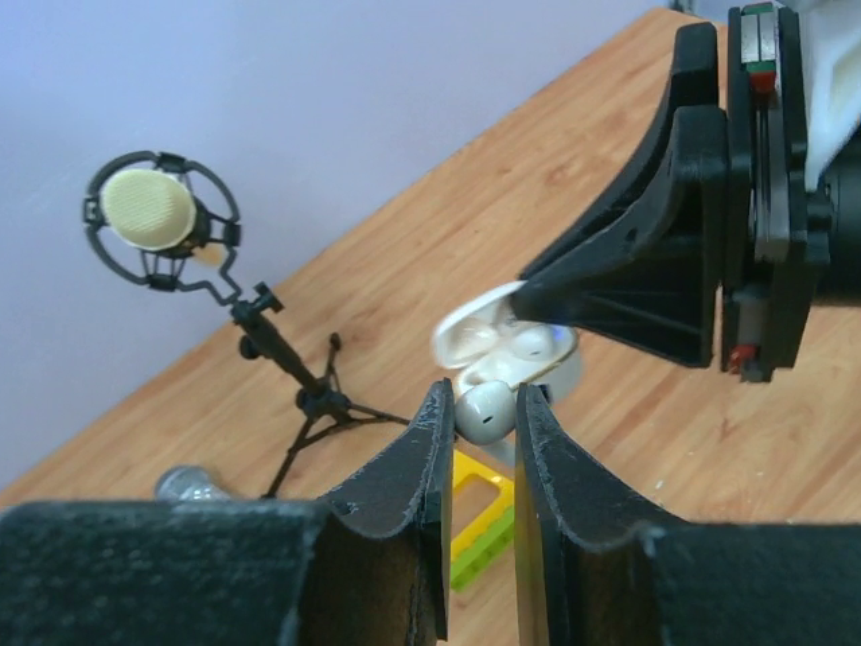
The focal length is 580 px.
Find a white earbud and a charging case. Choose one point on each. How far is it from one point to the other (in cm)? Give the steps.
White earbud: at (484, 407), depth ≈ 14.3 cm
Charging case: at (493, 346), depth ≈ 23.4 cm
Difference in the image plane ≈ 1.2 cm
Depth difference = 23.4 - 14.3 = 9.1 cm
Straight-line distance = √(difference in the image plane² + depth difference²) = √(1.2² + 9.1²) = 9.2 cm
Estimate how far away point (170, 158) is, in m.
0.402
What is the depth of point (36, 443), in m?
0.629
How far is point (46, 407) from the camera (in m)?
0.614
